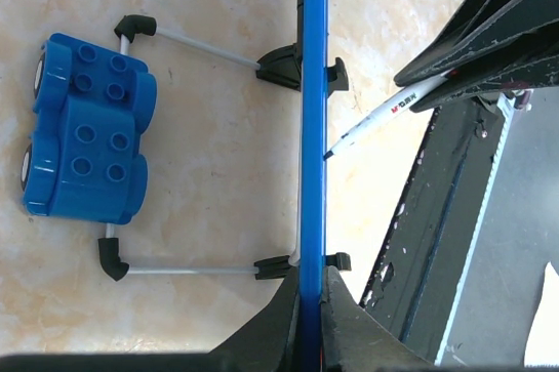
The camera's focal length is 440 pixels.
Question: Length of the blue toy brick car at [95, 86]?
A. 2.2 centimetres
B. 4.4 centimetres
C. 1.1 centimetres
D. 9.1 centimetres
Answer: D

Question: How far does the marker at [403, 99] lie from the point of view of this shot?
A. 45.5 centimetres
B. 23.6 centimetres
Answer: B

